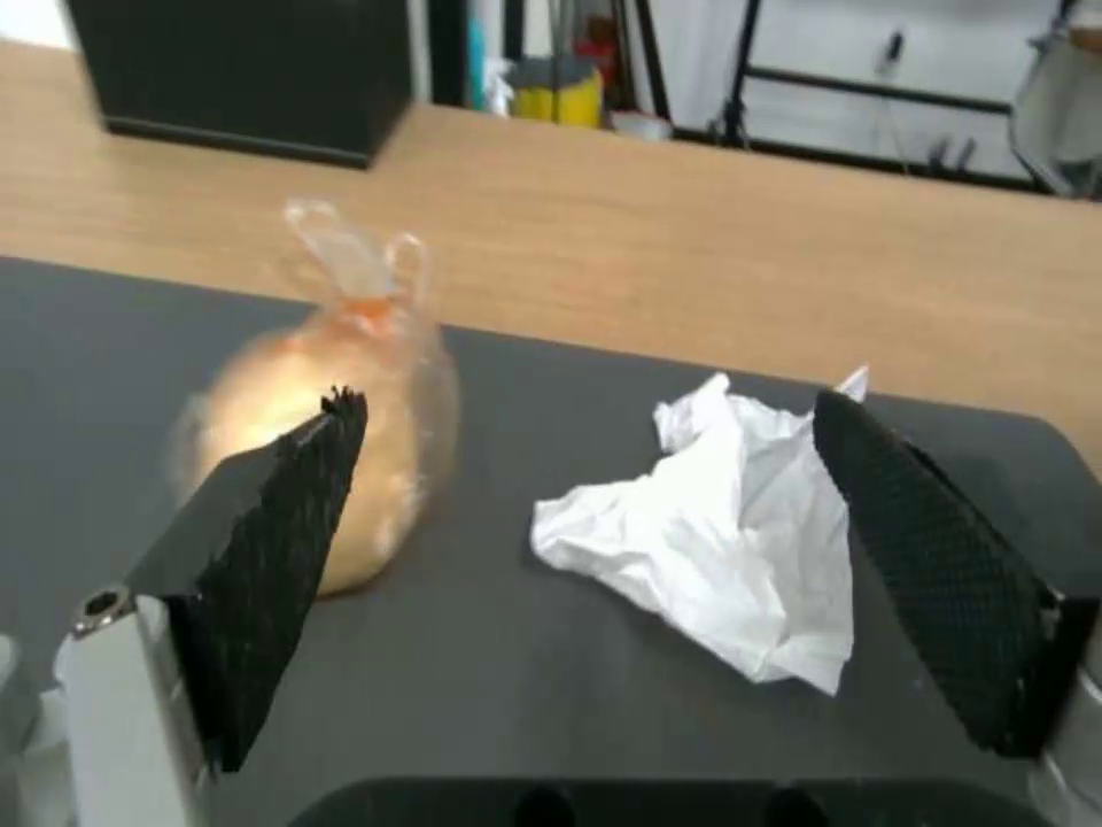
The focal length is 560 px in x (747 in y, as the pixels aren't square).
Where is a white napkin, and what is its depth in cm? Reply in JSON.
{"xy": [724, 541], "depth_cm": 19.2}
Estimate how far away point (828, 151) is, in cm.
270.1
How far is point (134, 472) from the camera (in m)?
0.21
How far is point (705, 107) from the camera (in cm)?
270.0
